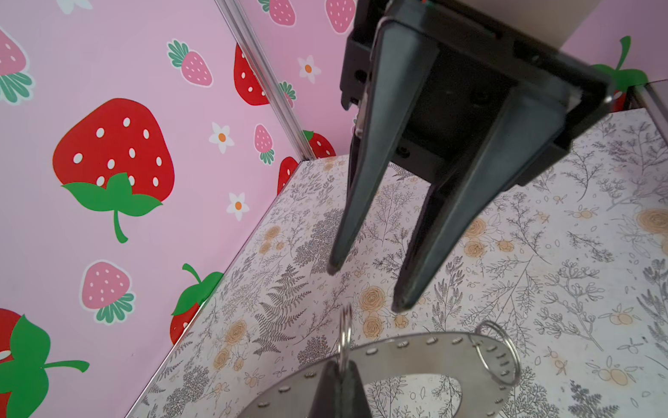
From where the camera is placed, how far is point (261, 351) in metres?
0.43

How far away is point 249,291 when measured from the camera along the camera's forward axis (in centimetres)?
53.9

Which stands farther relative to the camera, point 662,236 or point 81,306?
point 81,306

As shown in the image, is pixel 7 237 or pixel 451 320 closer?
pixel 451 320

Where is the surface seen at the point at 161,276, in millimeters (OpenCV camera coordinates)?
(-318, 116, 539)

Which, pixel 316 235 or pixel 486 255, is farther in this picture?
pixel 316 235

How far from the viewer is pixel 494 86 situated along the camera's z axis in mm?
101

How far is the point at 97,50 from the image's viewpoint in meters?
0.47

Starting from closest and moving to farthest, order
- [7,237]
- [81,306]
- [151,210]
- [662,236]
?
[662,236] → [7,237] → [81,306] → [151,210]

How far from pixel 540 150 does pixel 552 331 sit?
29.7 cm

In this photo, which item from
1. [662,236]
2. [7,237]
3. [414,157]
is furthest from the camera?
[7,237]

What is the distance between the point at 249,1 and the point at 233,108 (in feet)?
0.73

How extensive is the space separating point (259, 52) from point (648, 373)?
0.83m

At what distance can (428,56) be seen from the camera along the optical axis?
98 mm

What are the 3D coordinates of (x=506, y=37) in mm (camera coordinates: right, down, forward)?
(63, -59, 104)

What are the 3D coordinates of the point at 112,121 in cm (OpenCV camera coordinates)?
(-36.7, -13.6, 48.8)

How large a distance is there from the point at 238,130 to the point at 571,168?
26.10 inches

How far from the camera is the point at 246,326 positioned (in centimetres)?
48.4

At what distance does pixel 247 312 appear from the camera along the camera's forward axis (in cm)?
50.4

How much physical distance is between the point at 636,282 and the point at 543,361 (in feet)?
0.44

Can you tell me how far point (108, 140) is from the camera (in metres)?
0.48

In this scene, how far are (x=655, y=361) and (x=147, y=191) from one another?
0.70m

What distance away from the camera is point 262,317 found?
48.3 cm
